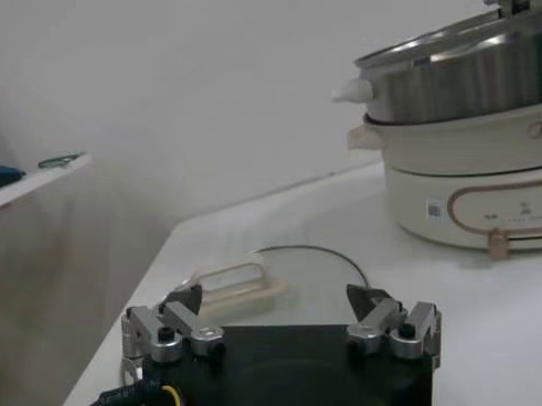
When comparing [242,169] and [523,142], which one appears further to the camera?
[242,169]

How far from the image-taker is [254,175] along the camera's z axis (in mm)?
787

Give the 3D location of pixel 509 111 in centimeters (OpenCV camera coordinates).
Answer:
(20.0, -7.6, 31.1)

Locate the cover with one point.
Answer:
(304, 268)

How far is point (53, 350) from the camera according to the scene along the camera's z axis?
0.96m

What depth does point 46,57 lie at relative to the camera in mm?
712

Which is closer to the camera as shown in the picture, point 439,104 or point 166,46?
point 439,104

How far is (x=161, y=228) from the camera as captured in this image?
2.731ft

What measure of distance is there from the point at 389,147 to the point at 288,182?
38.0 centimetres

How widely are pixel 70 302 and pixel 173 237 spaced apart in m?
0.41

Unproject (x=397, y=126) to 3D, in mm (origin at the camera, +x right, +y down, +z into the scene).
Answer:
(133, -81, 387)

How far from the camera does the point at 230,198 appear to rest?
2.639ft

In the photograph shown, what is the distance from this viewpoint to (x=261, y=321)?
0.39 meters

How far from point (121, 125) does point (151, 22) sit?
0.697ft

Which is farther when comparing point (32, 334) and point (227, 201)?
point (32, 334)

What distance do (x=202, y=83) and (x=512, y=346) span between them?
65.1 centimetres

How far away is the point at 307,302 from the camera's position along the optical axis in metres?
0.40

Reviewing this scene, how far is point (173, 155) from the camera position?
0.77m
